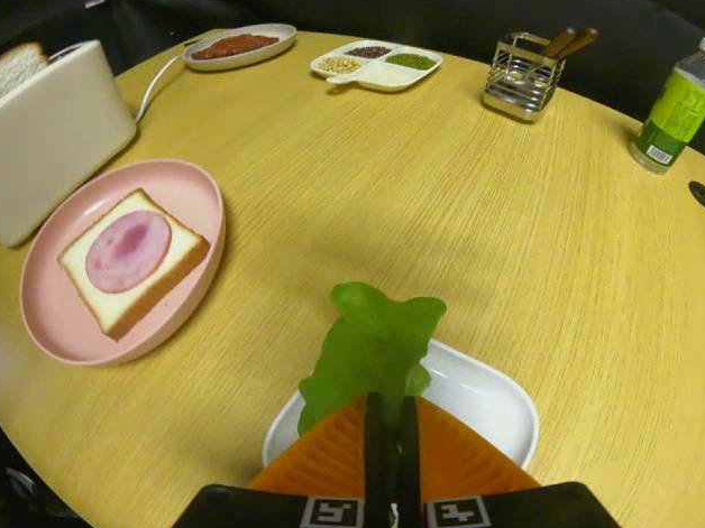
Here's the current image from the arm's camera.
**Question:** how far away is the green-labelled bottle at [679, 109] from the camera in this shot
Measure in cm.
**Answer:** 24.0 centimetres

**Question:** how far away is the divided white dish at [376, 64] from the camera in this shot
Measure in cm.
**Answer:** 43.9 centimetres

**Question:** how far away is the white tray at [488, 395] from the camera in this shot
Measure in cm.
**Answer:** 20.4 centimetres

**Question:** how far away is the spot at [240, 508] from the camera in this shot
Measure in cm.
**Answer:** 6.7 centimetres

